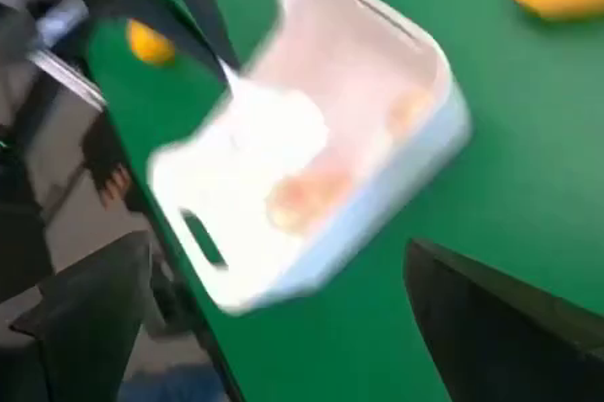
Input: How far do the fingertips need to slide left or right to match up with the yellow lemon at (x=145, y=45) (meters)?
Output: Left 0.112 m
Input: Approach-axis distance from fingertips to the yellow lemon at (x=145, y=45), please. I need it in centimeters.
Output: Approximately 38.1 cm
